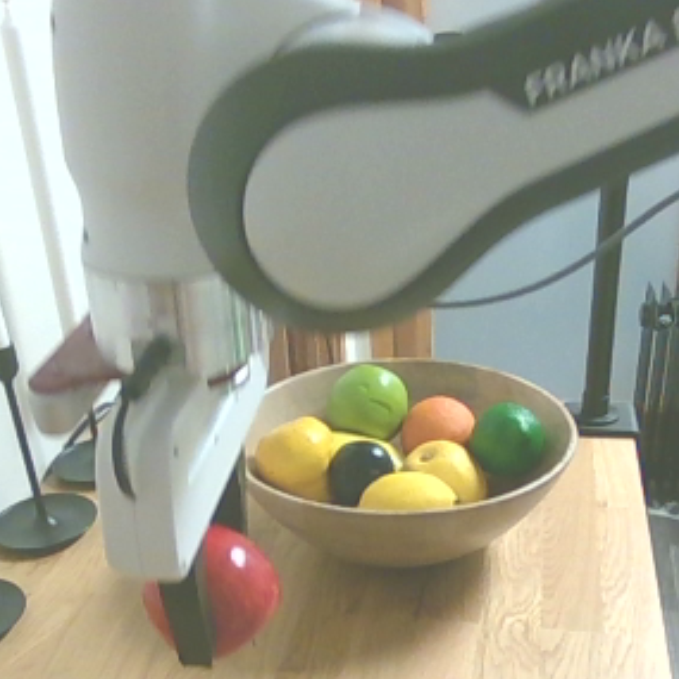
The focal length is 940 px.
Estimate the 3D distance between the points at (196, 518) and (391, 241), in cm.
18.8
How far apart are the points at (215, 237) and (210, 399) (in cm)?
14.1
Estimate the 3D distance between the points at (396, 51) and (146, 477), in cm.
19.8
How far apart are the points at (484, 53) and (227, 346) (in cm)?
18.7
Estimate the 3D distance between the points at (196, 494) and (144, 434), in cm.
5.2
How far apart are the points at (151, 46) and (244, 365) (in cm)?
15.5
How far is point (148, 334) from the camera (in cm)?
42.3
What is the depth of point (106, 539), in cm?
41.8
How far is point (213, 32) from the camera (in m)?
0.37
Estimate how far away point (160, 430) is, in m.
0.40
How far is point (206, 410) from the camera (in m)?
0.46
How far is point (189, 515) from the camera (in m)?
0.43
